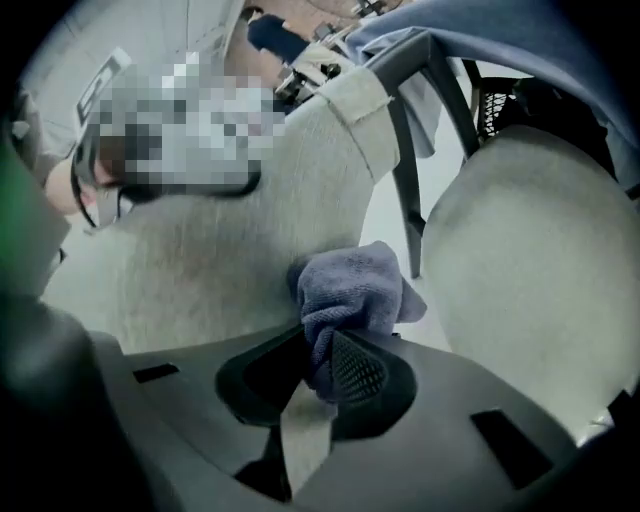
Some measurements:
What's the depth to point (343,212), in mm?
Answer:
130 millimeters
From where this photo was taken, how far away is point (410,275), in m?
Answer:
0.553 meters
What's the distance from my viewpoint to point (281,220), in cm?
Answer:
9.4 centimeters
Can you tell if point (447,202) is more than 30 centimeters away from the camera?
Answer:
No
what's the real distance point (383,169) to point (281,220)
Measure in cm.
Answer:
12.2 centimeters
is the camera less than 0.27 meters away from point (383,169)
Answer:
Yes
